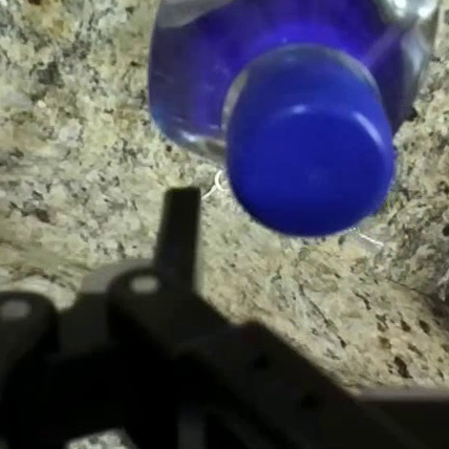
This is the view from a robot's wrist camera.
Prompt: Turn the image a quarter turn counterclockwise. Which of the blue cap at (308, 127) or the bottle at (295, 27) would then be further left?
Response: the bottle

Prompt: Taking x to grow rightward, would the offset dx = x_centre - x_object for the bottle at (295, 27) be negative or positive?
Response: negative

